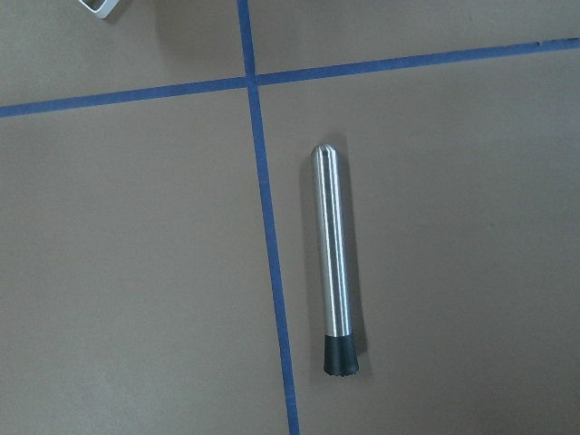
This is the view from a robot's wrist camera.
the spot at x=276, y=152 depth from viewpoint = 39.2 centimeters
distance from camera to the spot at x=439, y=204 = 39.5 centimeters
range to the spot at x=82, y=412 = 41.0 centimeters
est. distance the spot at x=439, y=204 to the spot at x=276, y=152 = 16.0 centimeters
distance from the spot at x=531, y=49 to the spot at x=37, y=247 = 49.6 centimeters
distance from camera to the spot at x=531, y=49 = 38.4 centimeters
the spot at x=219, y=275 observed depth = 40.0 centimeters
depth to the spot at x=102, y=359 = 40.7 centimeters
